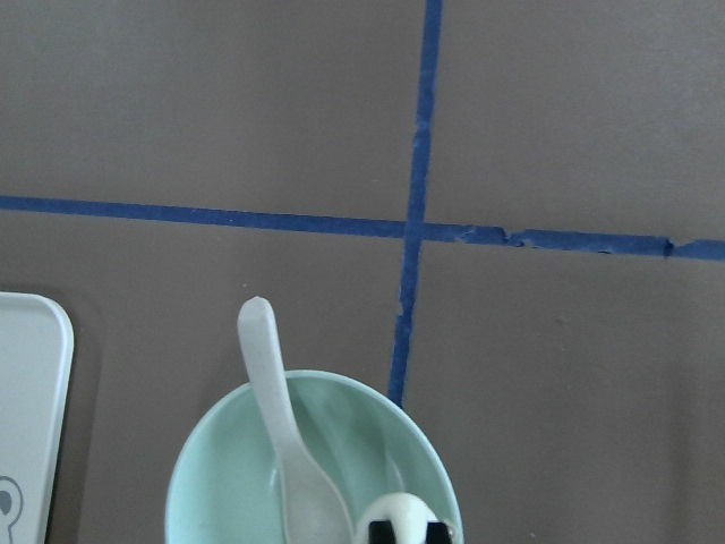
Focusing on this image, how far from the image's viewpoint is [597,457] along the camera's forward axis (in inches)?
10.00

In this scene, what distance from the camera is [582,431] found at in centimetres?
25.7

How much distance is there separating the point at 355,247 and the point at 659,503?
19.7cm

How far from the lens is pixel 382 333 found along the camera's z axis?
0.289 m

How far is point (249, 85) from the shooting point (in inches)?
13.18

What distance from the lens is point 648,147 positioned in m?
0.269

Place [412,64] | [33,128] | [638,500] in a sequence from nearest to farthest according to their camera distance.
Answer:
[638,500], [412,64], [33,128]

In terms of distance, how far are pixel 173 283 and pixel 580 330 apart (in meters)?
0.237

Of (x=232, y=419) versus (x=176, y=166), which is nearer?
(x=232, y=419)

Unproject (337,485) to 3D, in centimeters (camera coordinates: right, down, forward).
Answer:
(-1.4, 11.3, 27.5)

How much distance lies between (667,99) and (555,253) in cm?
9.8

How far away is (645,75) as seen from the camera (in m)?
0.275

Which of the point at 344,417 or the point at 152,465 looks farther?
the point at 152,465

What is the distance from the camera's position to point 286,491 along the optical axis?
0.266m

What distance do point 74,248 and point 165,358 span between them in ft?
0.344

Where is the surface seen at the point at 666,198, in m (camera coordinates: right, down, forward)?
(0.152, -0.036, 0.263)

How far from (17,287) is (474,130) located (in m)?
0.319

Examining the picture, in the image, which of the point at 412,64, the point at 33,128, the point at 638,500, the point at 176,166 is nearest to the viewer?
the point at 638,500

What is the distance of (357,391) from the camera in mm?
233

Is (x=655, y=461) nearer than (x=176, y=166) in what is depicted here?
Yes

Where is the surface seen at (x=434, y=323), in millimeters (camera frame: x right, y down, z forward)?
(38, 29, 283)

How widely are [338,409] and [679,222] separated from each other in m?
0.194

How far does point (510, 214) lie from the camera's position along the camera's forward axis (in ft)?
0.923
